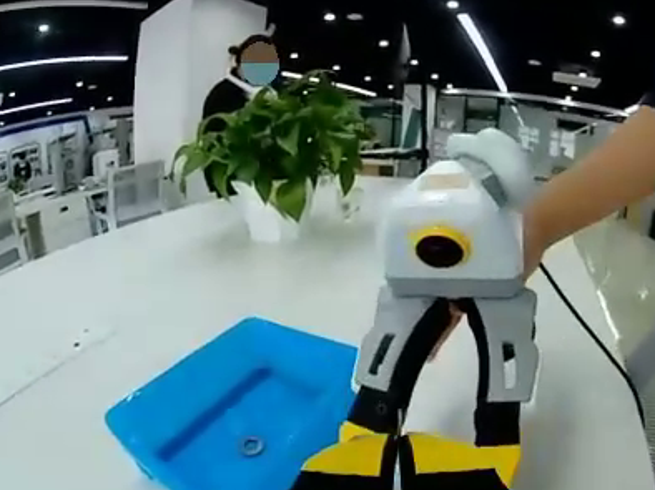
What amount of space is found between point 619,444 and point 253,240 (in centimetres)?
70.8

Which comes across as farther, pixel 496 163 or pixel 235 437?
pixel 235 437

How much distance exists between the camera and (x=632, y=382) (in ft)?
0.797

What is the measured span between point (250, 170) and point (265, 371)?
1.242ft

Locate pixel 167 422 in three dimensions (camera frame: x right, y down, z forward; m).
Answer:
(-0.128, 0.128, 0.222)

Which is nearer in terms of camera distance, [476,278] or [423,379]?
[476,278]

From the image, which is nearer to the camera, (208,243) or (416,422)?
(416,422)

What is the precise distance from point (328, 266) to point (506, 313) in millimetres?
423

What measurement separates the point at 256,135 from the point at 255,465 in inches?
20.27

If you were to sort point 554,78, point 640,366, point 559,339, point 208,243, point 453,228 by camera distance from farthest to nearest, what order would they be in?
1. point 554,78
2. point 208,243
3. point 559,339
4. point 640,366
5. point 453,228

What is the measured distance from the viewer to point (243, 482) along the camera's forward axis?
7.44 inches

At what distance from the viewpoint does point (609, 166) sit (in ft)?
0.673

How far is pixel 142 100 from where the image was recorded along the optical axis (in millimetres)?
3164

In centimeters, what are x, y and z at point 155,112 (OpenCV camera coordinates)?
(-178.1, -134.4, 307.1)

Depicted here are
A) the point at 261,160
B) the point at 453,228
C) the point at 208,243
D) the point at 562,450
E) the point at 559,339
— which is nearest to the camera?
the point at 453,228

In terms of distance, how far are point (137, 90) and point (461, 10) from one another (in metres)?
3.736

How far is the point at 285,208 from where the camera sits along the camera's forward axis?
0.620 meters

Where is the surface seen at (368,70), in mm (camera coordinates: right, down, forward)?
(537, -2800, 5111)

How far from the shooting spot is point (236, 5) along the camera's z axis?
9.754 feet

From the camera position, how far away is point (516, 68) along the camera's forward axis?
4.505 metres

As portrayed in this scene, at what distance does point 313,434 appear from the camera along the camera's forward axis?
7.89 inches

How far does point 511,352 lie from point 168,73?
363.3cm

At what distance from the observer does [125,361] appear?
325mm
